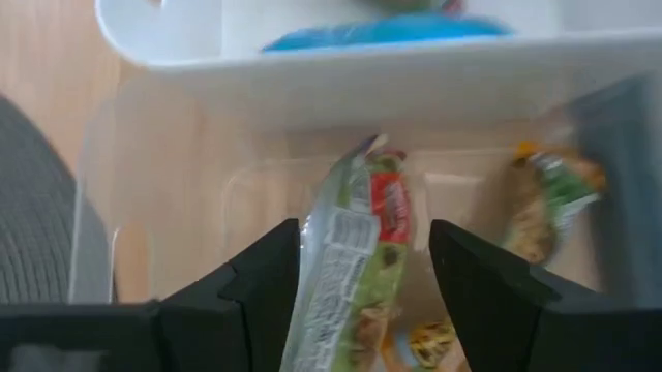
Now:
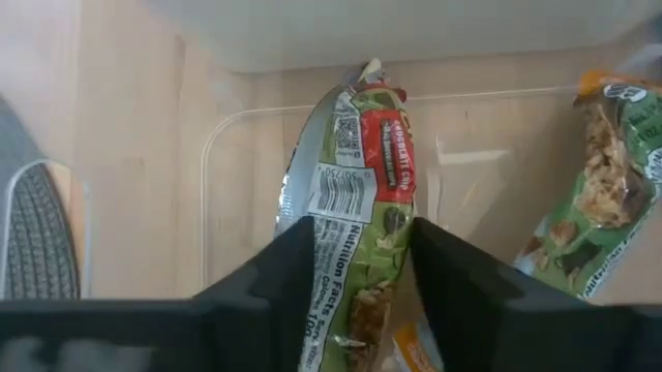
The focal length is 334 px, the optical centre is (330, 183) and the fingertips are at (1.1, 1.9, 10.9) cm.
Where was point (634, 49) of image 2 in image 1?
[555, 124]
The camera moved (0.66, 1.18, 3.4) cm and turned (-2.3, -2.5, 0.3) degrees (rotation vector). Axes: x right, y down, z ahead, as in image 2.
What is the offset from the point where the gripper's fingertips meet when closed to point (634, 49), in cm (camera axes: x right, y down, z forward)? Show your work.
Same point in image 1: (555, 124)
Lens distortion: small
Corrected for the turn = (555, 124) rotated by (2.3, 2.5, -0.3) degrees = (578, 107)
Disparity in y = 107 - 49 = 58 px
Pixels from centre = 107 - 183 = -76 px
Depth = (focal length * move down - pixels from centre * move ahead) / disparity = (334 * 1.18 - (-76) * 3.4) / 58 = (394.12 - (-258.4)) / 58 = 652.52 / 58 = 11.3 cm
Right of the camera ≈ 10.4 cm
Down from the camera ≈ -4.6 cm
From the fingertips = (right, down, depth) - fingertips = (10.4, -4.6, 11.3) - (1.1, 1.9, 10.9) = (9.3, -6.5, 0.4) cm
Between the fingers? no
